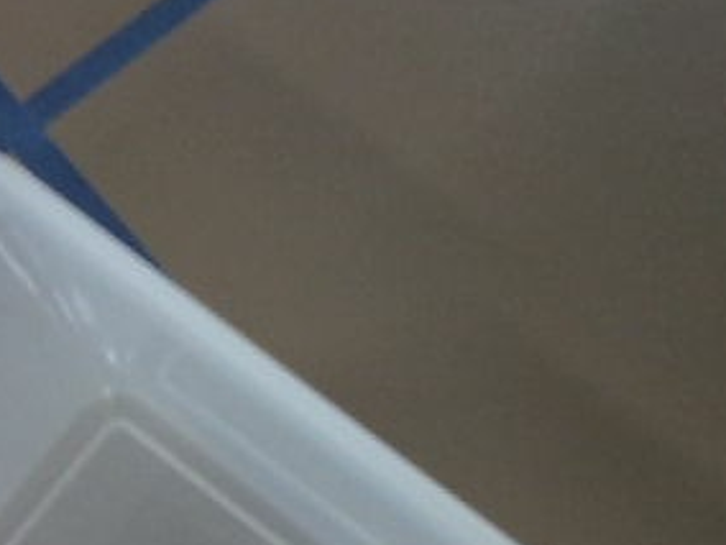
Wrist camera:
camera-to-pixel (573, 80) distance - 320 mm.
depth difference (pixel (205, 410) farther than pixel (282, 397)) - 81 mm.
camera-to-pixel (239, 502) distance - 279 mm.
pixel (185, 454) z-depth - 283 mm.
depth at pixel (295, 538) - 274 mm.
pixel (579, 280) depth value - 299 mm.
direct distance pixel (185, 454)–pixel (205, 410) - 21 mm.
